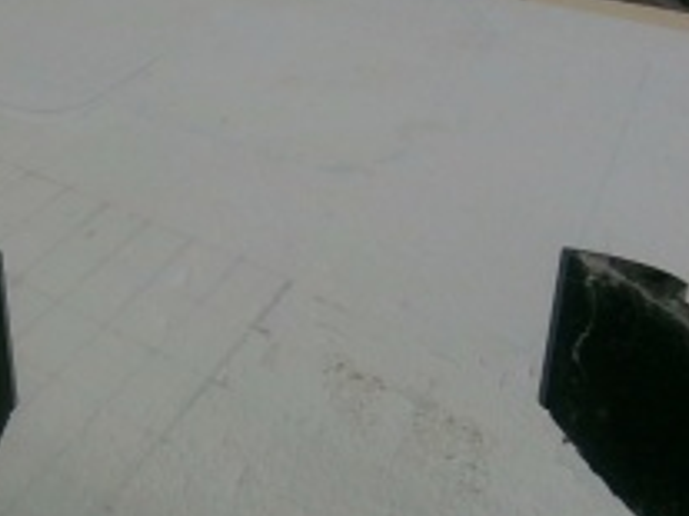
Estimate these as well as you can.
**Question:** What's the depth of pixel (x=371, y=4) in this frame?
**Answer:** About 40.2 centimeters

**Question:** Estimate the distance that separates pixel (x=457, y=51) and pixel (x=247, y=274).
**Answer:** About 18.7 centimeters

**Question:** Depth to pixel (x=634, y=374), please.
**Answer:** About 9.1 centimeters

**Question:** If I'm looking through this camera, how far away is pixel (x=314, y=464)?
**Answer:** About 18.7 centimeters

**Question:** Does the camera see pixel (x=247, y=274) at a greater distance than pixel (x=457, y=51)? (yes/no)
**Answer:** No

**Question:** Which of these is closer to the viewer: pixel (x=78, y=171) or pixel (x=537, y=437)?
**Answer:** Pixel (x=537, y=437)

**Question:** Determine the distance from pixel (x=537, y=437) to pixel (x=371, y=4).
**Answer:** About 27.4 centimeters

